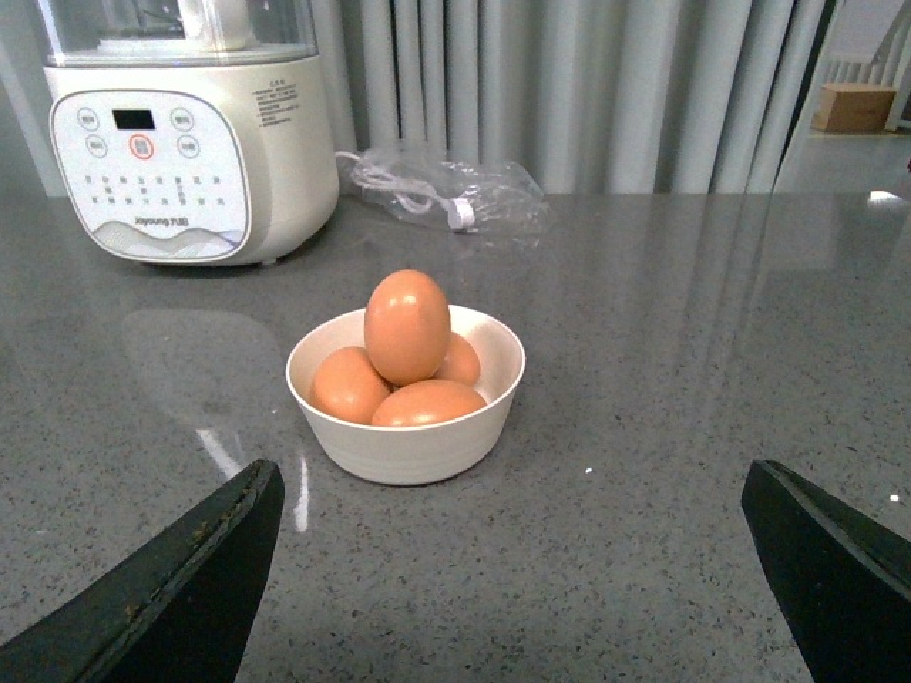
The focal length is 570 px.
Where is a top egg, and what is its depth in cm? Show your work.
Location: (406, 319)
Edge pixels: (407, 269), (407, 383)
Size in pixels = 383 - 269 = 114 px
Physical size: about 5.5 cm
Distance from the camera = focal length * physical size / size in pixels = 570 * 5.5 / 114 = 27.5 cm
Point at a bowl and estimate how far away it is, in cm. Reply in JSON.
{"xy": [403, 456], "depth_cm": 24.9}
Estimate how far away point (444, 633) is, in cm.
20.7
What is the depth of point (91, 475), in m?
0.281
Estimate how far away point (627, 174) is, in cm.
71.1
